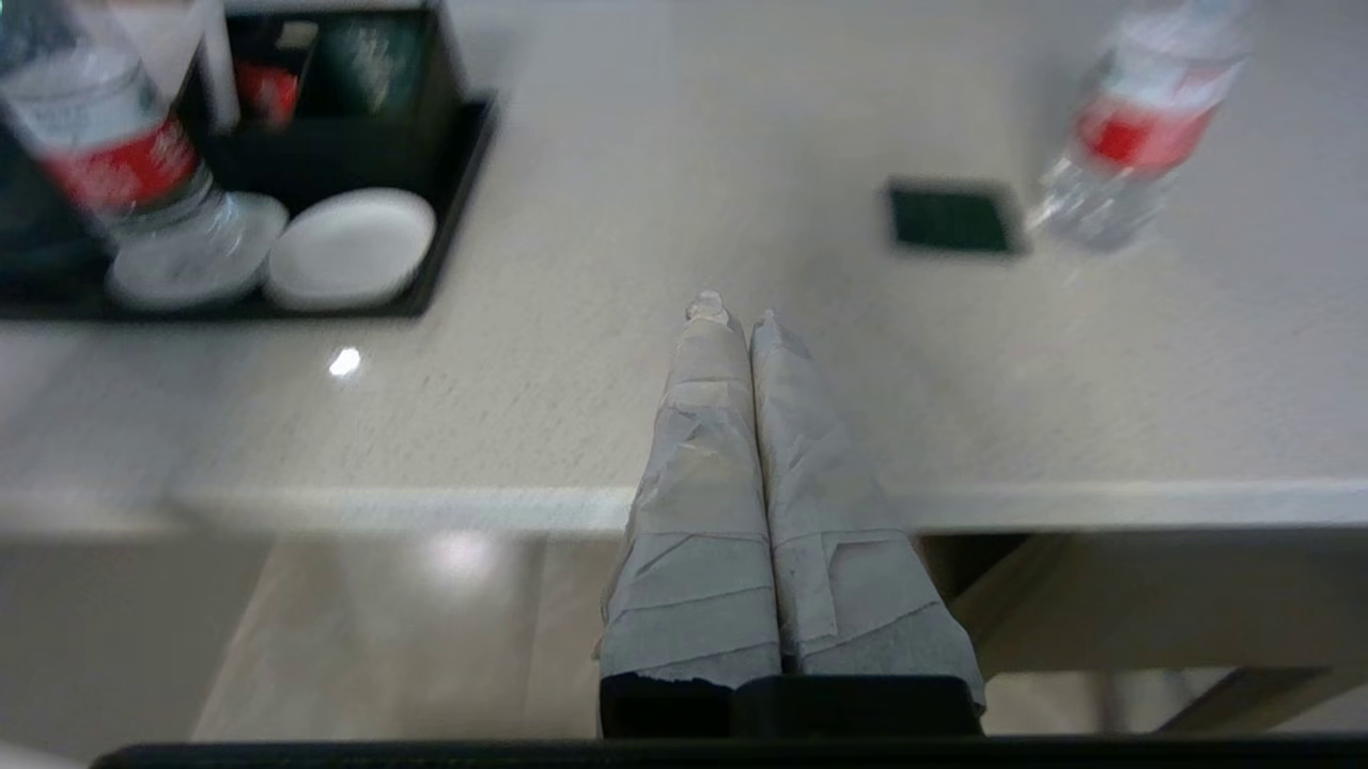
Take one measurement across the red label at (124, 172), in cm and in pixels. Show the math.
Actual size ≈ 3.2 cm
Endpoints: (116, 145), (134, 204)
Size in the image = √((134 - 116)² + (204 - 145)²) = 62 px
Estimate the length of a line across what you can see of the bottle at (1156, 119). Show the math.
Actual size ≈ 6.8 cm
Endpoints: (1088, 81), (1197, 142)
Size in the image = √((1197 - 1088)² + (142 - 81)²) = 125 px
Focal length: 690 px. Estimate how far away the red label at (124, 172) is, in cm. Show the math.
Distance from the camera = focal length · actual size / size in the image = 690 · 3.2 / 62 = 35.6 cm
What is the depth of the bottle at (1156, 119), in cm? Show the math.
Distance from the camera = focal length · actual size / size in the image = 690 · 6.8 / 125 = 37.5 cm
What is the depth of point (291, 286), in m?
0.409
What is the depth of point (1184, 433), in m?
0.352
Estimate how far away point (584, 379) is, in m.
0.387
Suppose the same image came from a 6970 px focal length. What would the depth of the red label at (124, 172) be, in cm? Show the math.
Distance from the camera = focal length · actual size / size in the image = 6970 · 3.2 / 62 = 359.7 cm
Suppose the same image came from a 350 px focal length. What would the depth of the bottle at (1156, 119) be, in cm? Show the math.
Distance from the camera = focal length · actual size / size in the image = 350 · 6.8 / 125 = 19.0 cm
